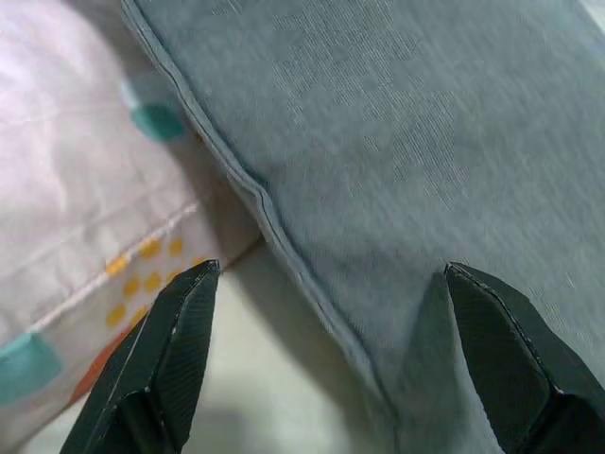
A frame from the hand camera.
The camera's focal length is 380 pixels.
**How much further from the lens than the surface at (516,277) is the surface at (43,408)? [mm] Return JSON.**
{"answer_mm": 39}

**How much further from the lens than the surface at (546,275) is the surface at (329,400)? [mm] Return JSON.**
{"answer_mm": 50}

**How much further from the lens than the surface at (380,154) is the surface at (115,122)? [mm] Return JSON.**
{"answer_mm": 44}

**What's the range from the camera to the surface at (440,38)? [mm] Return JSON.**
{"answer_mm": 127}

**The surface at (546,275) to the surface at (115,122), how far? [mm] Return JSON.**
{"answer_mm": 176}

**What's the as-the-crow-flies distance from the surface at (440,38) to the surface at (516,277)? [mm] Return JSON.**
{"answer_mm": 81}

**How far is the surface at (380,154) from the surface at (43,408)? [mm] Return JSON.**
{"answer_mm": 169}

